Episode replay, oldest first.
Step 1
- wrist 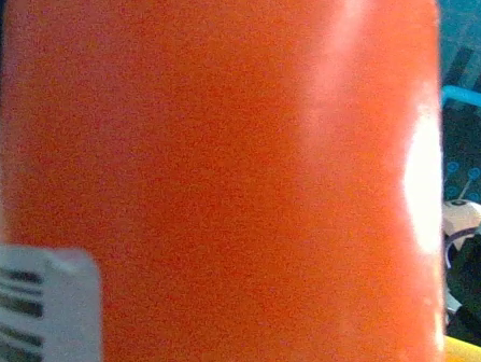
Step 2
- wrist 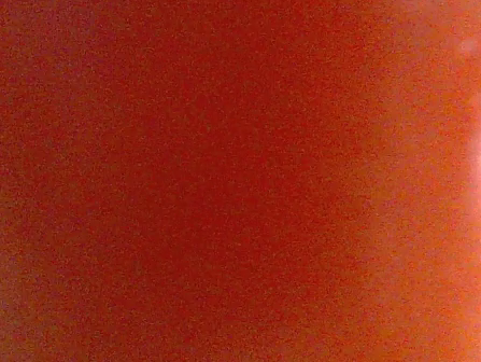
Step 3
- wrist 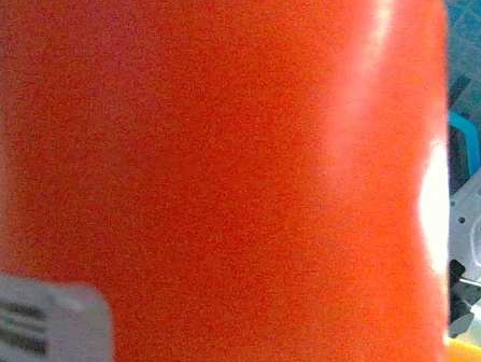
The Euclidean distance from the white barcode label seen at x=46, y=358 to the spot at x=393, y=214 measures five centimetres.
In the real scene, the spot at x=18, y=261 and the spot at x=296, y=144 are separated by four centimetres, point to point.
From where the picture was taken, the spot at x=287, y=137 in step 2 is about five centimetres away.
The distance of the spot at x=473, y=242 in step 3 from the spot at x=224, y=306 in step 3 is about thirty-eight centimetres.
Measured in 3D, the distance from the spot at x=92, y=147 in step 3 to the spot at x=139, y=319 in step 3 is two centimetres.
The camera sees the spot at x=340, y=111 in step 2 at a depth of five centimetres.
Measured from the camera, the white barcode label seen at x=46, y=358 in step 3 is five centimetres away.
